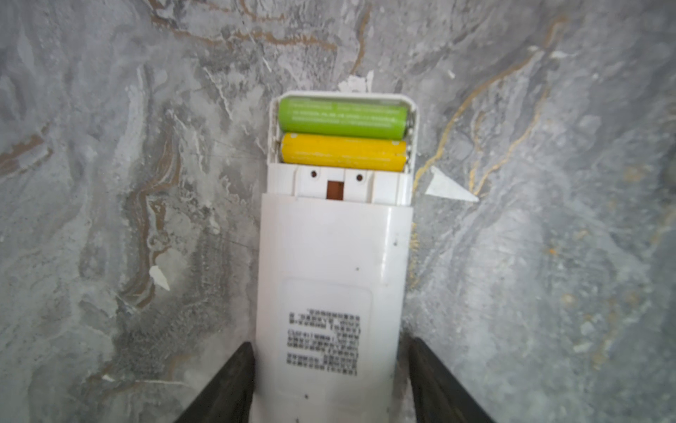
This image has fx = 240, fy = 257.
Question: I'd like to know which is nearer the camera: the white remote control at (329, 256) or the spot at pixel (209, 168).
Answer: The white remote control at (329, 256).

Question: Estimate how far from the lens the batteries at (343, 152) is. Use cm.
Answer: It's about 8 centimeters away.

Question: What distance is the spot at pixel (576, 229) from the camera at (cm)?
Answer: That's 9 centimeters.

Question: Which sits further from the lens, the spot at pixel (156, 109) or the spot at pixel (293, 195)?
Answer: My answer is the spot at pixel (156, 109).

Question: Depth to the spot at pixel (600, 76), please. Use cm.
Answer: Looks like 8 centimeters.

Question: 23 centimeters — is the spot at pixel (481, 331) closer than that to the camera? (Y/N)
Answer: Y

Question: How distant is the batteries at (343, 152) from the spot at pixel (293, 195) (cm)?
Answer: It's about 2 centimeters.

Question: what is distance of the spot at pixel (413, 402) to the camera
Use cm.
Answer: I'd say 9 centimeters.

